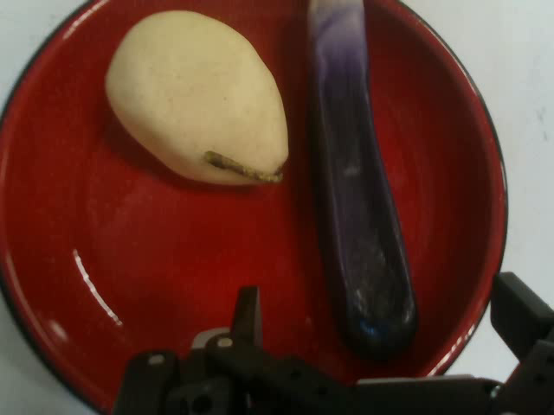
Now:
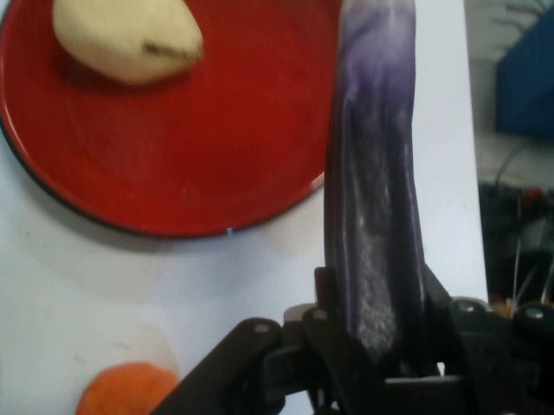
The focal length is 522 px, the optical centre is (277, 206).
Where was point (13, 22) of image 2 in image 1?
[61, 50]
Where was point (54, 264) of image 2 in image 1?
out of view
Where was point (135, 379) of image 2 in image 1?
out of view
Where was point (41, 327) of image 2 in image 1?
out of view
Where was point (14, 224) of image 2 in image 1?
out of view
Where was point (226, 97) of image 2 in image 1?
[288, 226]
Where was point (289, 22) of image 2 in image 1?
[400, 159]
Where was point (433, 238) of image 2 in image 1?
out of view
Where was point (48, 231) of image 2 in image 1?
[4, 322]
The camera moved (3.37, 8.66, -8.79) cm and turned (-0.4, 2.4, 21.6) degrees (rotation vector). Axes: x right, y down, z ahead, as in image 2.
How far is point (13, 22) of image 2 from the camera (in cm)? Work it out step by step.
In image 1: (61, 50)
Lens distortion: small
Without the rotation = (61, 50) rotated by (0.4, -2.4, -21.6) degrees = (-9, 140)
Disparity in y = 140 − 22 = 118 px
Pixels from centre = 140 − 206 = -66 px
Depth = (focal length × move down − pixels from centre × move ahead) / disparity = (522 × 8.66 − (-66) × (-8.79)) / 118 = (4520.52 − 580.14) / 118 = 3940.38 / 118 = 33.4 cm
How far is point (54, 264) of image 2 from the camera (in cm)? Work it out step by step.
In image 1: out of view, so can't triangulate
Depth by eye ≈ 33.7 cm
